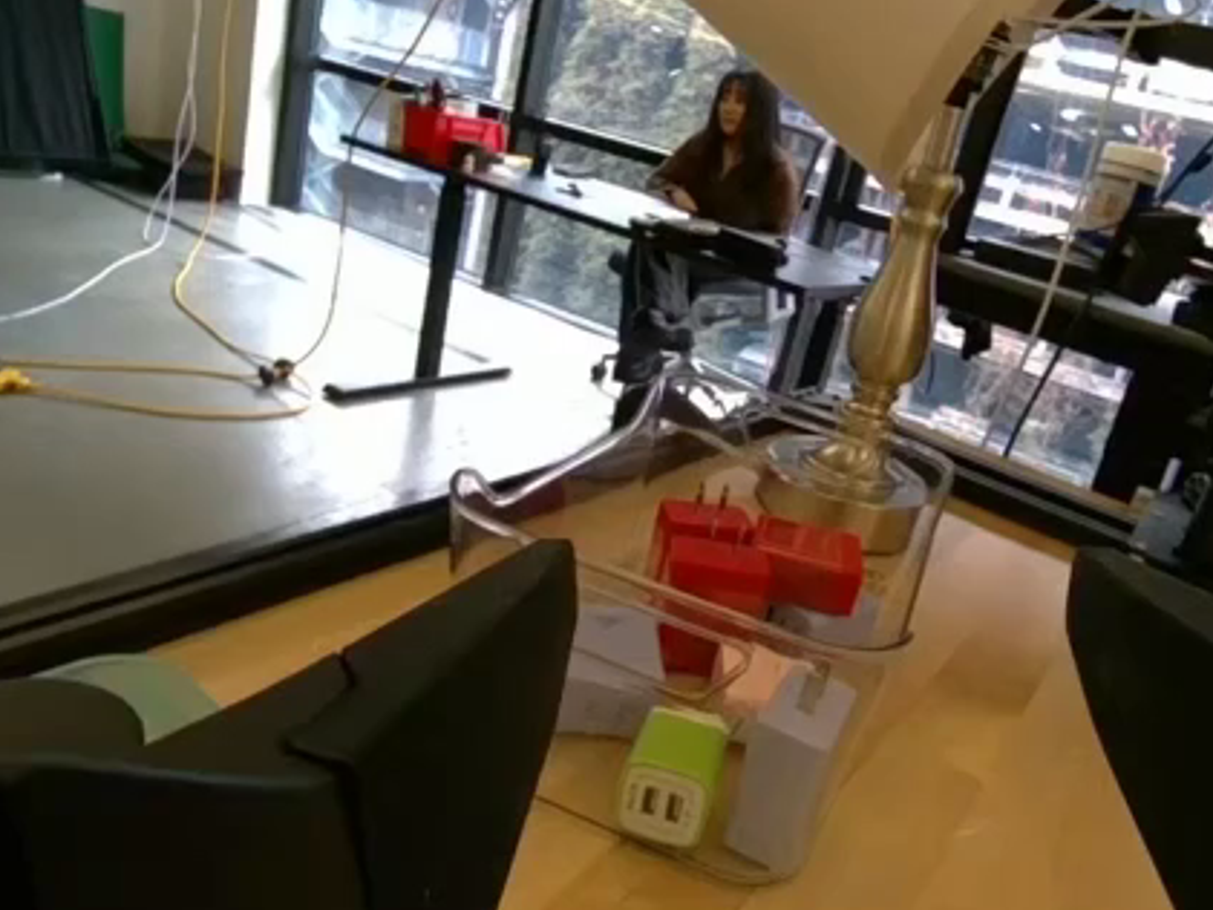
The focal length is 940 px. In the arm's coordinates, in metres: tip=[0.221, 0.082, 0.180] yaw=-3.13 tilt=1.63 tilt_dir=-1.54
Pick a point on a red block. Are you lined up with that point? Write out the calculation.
Red block: at (816, 554)
Where the gripper would land, going straight down: below the image
Gap right in the image ≈ 0.069 m
Gap up in the image ≈ 0.325 m
Image right, in the arm's axes = (cos(yaw), sin(yaw)) = (cos(-3.13), sin(-3.13)) = (-1.000, -0.012)
Image up, in the arm's axes = (-sin(yaw), cos(yaw)) = (0.012, -1.000)
Move = gap right × image right + gap up × image up = 0.069 × (-1.000, -0.012) + 0.325 × (0.012, -1.000) = (-0.065, -0.326) m
Goal = tip + move = (0.221, 0.082) + (-0.065, -0.326) = (0.156, -0.244) m
Distance to move = √((-0.065)² + (-0.326)²) = 0.332 m
Lined up (within 0.02 m)? 0.332 ≥ 0.02, so no
